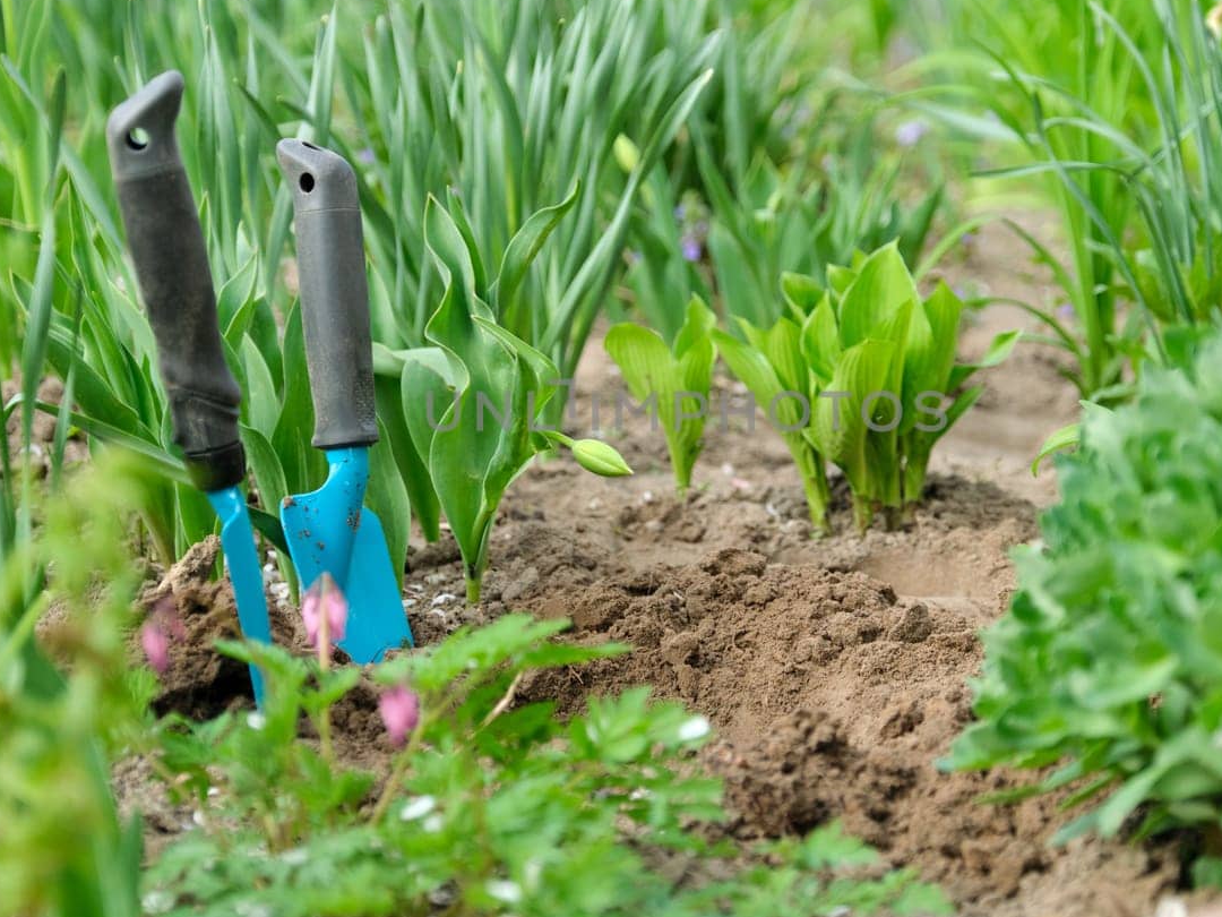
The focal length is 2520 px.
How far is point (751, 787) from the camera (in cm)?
94.4
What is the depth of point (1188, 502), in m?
0.843
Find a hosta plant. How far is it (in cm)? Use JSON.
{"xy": [863, 376], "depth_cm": 119.0}
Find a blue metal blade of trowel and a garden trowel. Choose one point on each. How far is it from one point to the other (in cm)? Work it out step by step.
Blue metal blade of trowel: at (243, 571), depth ≈ 96.9 cm
Garden trowel: at (187, 326), depth ≈ 93.3 cm
Gap across the image ≈ 9.4 cm
Depth gap = 96.9 − 93.3 = 3.6 cm
Total distance = √(gap across the image² + depth gap²) = √(9.4² + 3.6²) = 10.1 cm
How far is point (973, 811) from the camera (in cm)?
93.5
